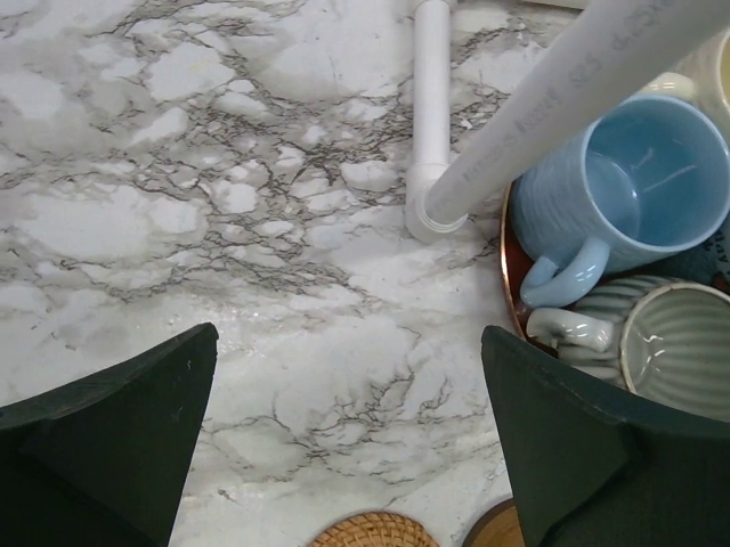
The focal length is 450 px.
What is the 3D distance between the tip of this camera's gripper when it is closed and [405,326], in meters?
0.163

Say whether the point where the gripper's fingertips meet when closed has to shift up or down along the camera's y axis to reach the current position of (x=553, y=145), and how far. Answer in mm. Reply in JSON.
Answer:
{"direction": "up", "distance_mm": 63}

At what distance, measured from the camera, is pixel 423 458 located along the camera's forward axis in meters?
0.299

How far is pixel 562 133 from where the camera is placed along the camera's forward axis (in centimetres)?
13.8

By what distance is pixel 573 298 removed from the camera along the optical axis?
0.815 feet

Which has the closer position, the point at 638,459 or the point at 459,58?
the point at 638,459

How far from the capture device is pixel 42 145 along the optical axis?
296 mm

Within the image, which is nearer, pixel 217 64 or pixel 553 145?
pixel 553 145

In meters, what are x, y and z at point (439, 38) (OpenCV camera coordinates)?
(0.049, -0.166, 0.307)

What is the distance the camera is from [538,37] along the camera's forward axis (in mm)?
345

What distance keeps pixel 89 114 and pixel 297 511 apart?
30.0 centimetres

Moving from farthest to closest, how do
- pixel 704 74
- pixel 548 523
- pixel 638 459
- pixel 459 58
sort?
pixel 459 58 → pixel 704 74 → pixel 548 523 → pixel 638 459

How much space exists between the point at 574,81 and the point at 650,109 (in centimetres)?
18.4

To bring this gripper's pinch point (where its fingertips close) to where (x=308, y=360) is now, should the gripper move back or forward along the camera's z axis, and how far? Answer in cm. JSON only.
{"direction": "forward", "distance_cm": 15.0}

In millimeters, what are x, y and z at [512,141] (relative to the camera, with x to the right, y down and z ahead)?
(50, -48, 155)

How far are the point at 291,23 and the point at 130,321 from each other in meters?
0.239

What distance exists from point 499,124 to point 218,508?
0.276 m

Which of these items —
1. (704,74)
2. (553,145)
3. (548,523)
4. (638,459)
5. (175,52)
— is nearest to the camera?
(638,459)

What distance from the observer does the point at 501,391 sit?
12.9 centimetres

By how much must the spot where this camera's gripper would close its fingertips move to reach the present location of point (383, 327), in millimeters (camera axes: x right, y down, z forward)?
(17, 14, 158)

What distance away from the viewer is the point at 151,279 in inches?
11.57

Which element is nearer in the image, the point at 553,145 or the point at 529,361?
the point at 529,361

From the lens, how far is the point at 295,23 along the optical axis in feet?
1.066

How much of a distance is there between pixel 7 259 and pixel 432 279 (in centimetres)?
28.0

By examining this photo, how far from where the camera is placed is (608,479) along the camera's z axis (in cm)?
7.2

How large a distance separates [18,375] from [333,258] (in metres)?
0.213

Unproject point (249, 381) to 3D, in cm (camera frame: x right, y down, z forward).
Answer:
(-7.9, 6.7, 29.3)
